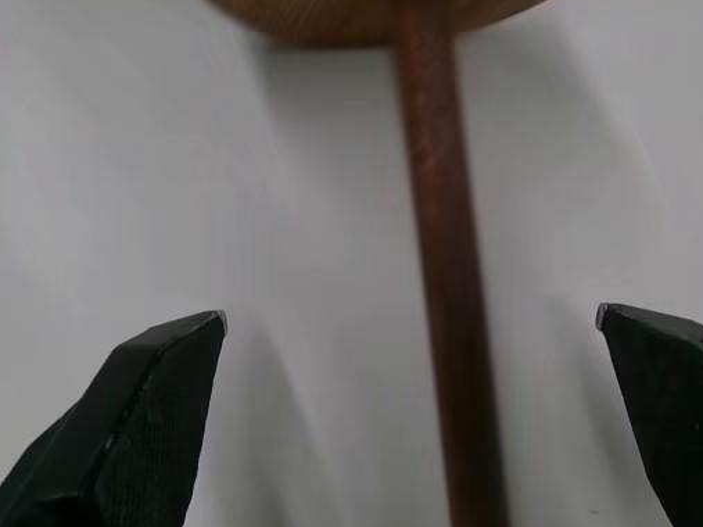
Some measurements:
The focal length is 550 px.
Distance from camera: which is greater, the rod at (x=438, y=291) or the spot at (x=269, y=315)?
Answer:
the spot at (x=269, y=315)
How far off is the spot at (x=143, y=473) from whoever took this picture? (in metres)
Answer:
0.07 metres
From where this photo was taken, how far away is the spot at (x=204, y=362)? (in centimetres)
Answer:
9 centimetres
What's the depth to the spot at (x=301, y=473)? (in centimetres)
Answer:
12 centimetres
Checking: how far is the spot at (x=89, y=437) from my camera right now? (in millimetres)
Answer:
61 millimetres
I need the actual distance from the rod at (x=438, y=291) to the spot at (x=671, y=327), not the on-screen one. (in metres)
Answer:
0.03 metres
